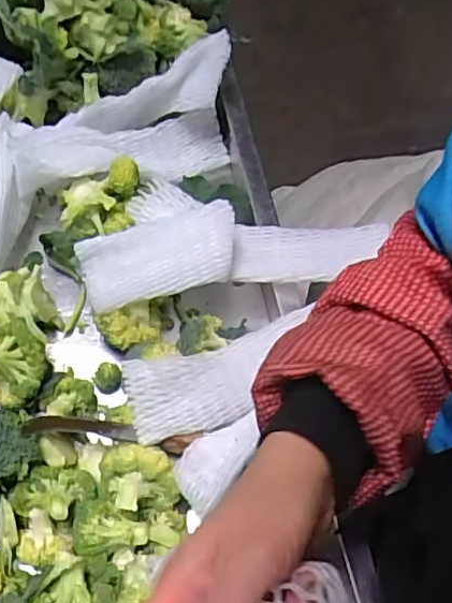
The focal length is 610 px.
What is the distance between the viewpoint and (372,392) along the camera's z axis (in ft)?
1.04

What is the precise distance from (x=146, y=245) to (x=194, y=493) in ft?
0.72

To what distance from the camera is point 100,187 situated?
61.3cm

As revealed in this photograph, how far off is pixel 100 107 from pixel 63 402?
30.1 centimetres

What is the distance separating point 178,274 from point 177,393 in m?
0.11

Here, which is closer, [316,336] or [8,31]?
[316,336]

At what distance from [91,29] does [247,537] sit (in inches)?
22.47

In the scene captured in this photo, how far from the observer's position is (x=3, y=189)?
58.3 centimetres

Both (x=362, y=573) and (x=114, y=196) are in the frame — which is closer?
(x=362, y=573)

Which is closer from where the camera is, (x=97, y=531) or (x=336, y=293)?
(x=336, y=293)

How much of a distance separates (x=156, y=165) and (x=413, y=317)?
0.39m

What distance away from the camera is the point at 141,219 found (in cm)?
57.7

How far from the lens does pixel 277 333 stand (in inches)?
21.89

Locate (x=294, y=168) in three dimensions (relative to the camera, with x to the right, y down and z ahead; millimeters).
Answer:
(164, -321, 1659)

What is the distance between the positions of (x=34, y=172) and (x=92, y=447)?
10.40 inches

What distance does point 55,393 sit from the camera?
540mm

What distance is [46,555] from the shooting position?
18.06 inches

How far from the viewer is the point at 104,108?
2.115 feet

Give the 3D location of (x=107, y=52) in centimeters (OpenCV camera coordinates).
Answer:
(-12.5, -25.2, 67.5)

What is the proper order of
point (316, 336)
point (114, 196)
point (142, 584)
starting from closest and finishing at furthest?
1. point (316, 336)
2. point (142, 584)
3. point (114, 196)

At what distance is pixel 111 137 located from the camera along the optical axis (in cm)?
65.6

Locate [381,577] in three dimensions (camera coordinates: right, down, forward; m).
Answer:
(0.117, 0.207, 0.451)

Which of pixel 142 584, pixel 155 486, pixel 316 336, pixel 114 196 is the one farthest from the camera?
pixel 114 196
